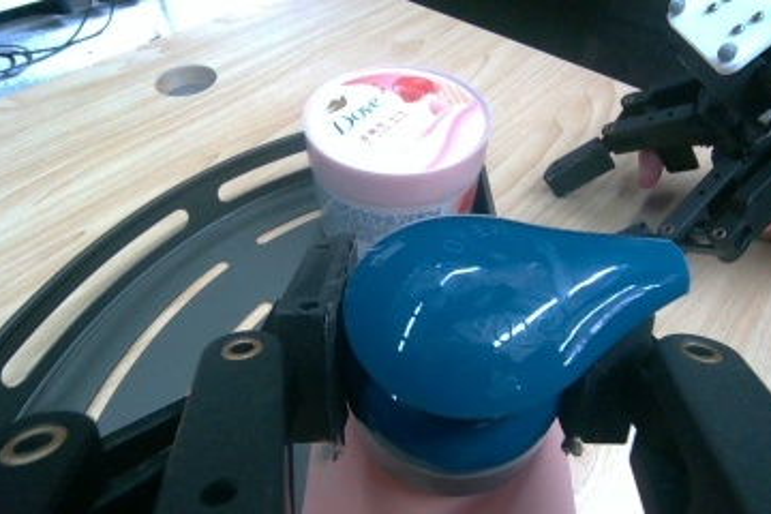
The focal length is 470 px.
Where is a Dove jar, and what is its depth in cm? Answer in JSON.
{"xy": [397, 144], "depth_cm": 22.3}
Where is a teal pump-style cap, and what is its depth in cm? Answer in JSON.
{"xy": [504, 311], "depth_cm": 6.8}
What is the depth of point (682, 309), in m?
0.252
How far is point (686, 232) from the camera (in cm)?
22.5
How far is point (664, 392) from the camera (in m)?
0.066
